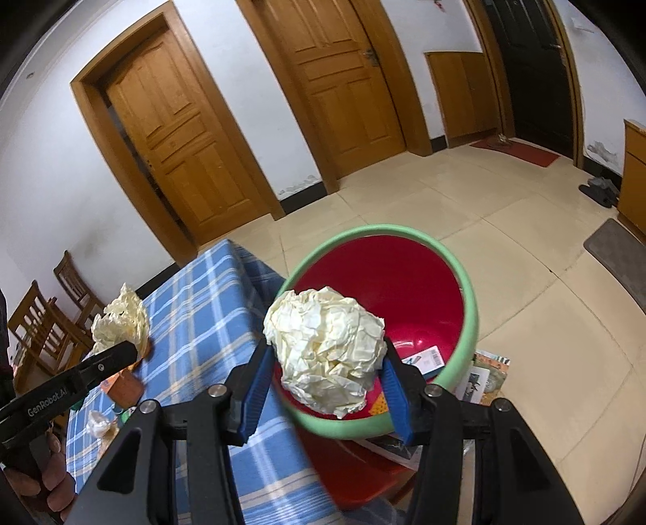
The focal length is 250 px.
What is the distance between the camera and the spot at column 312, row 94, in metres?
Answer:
1.470 metres or so.
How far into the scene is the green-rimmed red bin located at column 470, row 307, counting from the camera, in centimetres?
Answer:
About 18.7 centimetres from the camera.
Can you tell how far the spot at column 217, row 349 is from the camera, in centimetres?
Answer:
The camera is 24.5 centimetres from the spot at column 217, row 349.
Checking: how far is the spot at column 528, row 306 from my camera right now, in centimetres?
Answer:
Close to 63.8 centimetres.
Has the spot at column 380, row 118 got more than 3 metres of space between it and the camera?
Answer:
no
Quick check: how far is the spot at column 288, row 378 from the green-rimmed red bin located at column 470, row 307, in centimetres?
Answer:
16.8 centimetres
